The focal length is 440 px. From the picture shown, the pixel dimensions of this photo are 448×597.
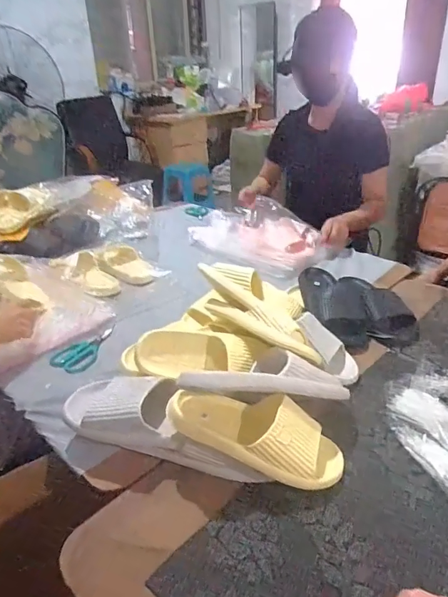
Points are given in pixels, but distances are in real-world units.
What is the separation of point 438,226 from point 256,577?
2375 millimetres

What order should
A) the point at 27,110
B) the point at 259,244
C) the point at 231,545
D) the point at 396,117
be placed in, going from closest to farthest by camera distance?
the point at 231,545 → the point at 259,244 → the point at 27,110 → the point at 396,117

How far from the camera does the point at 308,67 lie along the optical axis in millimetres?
1302

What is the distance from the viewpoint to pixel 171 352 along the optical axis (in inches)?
27.65

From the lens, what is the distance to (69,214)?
143.3cm

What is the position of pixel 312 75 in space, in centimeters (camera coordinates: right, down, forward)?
(26.5, -66.8, 131.0)

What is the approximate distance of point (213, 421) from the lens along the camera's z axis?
607mm

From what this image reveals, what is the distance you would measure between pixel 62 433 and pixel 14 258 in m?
0.526

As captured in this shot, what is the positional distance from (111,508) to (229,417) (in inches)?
7.70

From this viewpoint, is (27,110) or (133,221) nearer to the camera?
(133,221)

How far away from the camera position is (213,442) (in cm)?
59.9

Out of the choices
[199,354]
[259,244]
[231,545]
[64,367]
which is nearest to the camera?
[231,545]

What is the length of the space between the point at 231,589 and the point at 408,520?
236mm

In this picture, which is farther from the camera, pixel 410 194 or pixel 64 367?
pixel 410 194

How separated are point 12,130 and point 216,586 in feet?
5.616

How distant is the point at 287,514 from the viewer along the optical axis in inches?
22.06

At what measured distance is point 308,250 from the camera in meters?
1.191

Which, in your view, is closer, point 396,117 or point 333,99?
point 333,99

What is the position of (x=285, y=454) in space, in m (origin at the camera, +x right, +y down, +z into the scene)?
(0.080, 0.203, 0.568)

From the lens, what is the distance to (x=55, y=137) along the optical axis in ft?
6.116

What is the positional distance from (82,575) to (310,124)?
1320 mm

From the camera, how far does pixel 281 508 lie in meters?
0.568

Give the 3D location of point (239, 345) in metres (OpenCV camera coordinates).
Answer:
(0.025, 0.078, 0.718)
